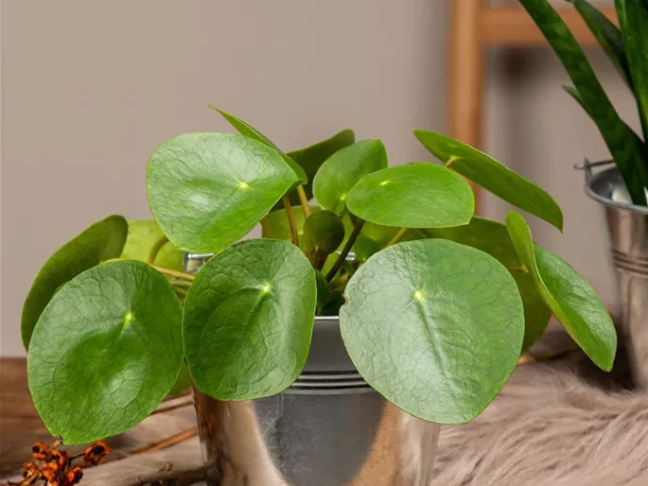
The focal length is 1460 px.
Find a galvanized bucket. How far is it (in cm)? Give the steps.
Position in the image: (314, 427)
Opposite edges: (197, 416), (437, 441)
Apparent span = √((437 - 197)² + (441 - 416)²) = 241 px
Actual span ≈ 10.7 cm
Depth = focal length × actual span / apparent span = 1460 × 10.7 / 241 = 64.8 cm
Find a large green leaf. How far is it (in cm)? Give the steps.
Position in the image: (434, 328)
Opposite edges: (368, 260), (497, 392)
Apparent span = √((497 - 368)² + (392 - 260)²) = 185 px
Actual span ≈ 7.4 cm
Depth = focal length × actual span / apparent span = 1460 × 7.4 / 185 = 58.4 cm
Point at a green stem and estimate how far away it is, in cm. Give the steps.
Position in the image: (159, 269)
Opposite edges: (104, 260), (195, 278)
Apparent span = √((195 - 104)² + (278 - 260)²) = 93 px
Actual span ≈ 4.2 cm
Depth = focal length × actual span / apparent span = 1460 × 4.2 / 93 = 65.9 cm
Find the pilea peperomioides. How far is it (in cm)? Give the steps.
Position in the image: (301, 267)
Opposite edges: (26, 309), (575, 271)
Apparent span = √((575 - 26)² + (309 - 271)²) = 550 px
Actual span ≈ 22.9 cm
Depth = focal length × actual span / apparent span = 1460 × 22.9 / 550 = 60.8 cm
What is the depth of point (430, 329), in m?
0.58
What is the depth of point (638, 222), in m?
0.84
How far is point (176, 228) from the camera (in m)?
0.59
